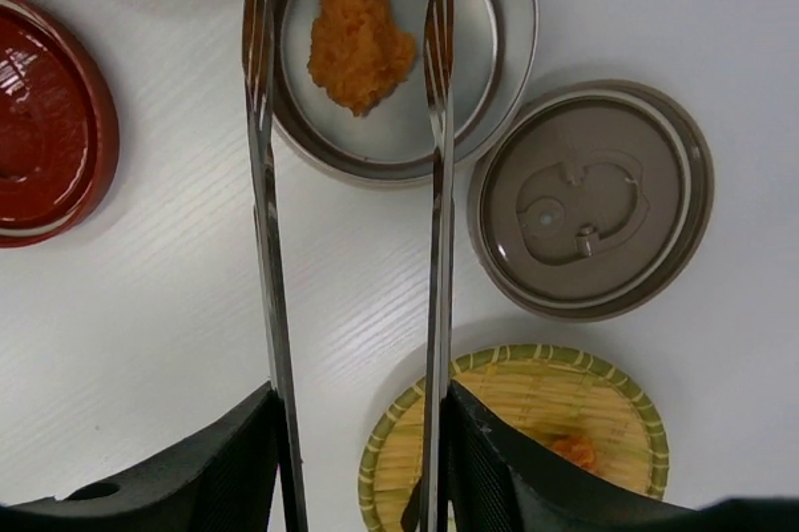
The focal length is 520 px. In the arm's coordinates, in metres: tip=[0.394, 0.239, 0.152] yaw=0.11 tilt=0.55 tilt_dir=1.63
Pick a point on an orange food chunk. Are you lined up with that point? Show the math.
Orange food chunk: at (363, 57)
Going straight down, the gripper lands at: (356, 273)
Error right in the image ≈ 0.003 m
Error up in the image ≈ 0.098 m
Image right, in the arm's axes = (cos(yaw), sin(yaw)) = (cos(0.11), sin(0.11)) = (0.994, 0.110)
Image up, in the arm's axes = (-sin(yaw), cos(yaw)) = (-0.110, 0.994)
Move = error right * image right + error up * image up = 0.003 * (0.994, 0.110) + 0.098 * (-0.110, 0.994) = (-0.008, 0.098) m
Target = tip + move = (0.394, 0.239) + (-0.008, 0.098) = (0.386, 0.337) m
Length of the move = sqrt((-0.008)^2 + 0.098^2) = 0.098 m
Lined up (within 0.02 m)? 0.098 >= 0.02, so no
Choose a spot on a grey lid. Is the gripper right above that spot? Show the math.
Grey lid: at (590, 204)
Going straight down, the gripper lands at: (356, 273)
Error right in the image ≈ 0.118 m
Error up in the image ≈ 0.038 m
Image right, in the arm's axes = (cos(yaw), sin(yaw)) = (cos(0.11), sin(0.11)) = (0.994, 0.110)
Image up, in the arm's axes = (-sin(yaw), cos(yaw)) = (-0.110, 0.994)
Move = error right * image right + error up * image up = 0.118 * (0.994, 0.110) + 0.038 * (-0.110, 0.994) = (0.113, 0.051) m
Target = tip + move = (0.394, 0.239) + (0.113, 0.051) = (0.507, 0.290) m
Length of the move = sqrt(0.113^2 + 0.051^2) = 0.124 m
Lined up (within 0.02 m)? 0.124 >= 0.02, so no
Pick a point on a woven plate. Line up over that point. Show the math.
Woven plate: at (549, 391)
Going straight down, the gripper lands at: (356, 273)
Error right in the image ≈ 0.107 m
Error up in the image ≈ -0.064 m
Image right, in the arm's axes = (cos(yaw), sin(yaw)) = (cos(0.11), sin(0.11)) = (0.994, 0.110)
Image up, in the arm's axes = (-sin(yaw), cos(yaw)) = (-0.110, 0.994)
Move = error right * image right + error up * image up = 0.107 * (0.994, 0.110) + (-0.064) * (-0.110, 0.994) = (0.113, -0.052) m
Target = tip + move = (0.394, 0.239) + (0.113, -0.052) = (0.507, 0.187) m
Length of the move = sqrt(0.113^2 + (-0.052)^2) = 0.124 m
Lined up to begin with (within 0.02 m)? 0.124 >= 0.02, so no
